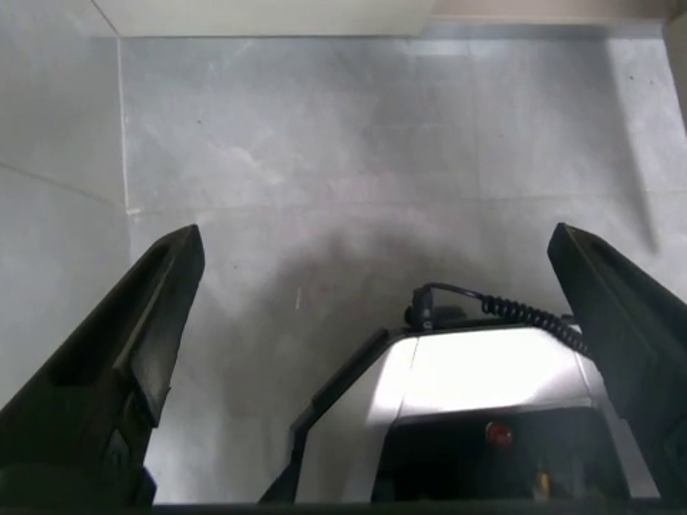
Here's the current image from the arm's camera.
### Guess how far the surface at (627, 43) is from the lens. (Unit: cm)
78.0 centimetres

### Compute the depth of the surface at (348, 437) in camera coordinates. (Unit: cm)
51.1 centimetres

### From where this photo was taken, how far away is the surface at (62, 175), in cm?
51.8 centimetres

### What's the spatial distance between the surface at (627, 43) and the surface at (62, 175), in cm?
87.7 centimetres

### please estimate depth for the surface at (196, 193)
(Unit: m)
0.725 metres

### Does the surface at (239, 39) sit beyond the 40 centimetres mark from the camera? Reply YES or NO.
YES

